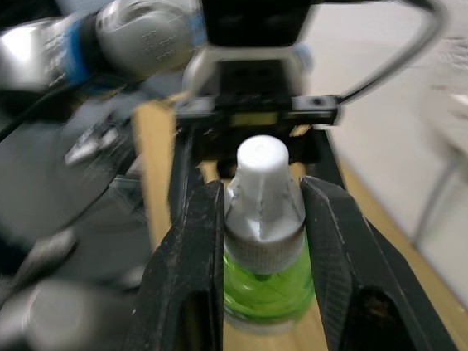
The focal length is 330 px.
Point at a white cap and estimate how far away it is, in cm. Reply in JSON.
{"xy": [263, 201], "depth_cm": 8.6}
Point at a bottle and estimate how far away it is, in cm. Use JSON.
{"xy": [269, 290], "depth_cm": 10.3}
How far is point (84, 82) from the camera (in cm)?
25.3
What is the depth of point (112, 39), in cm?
22.8
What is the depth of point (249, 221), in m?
0.090
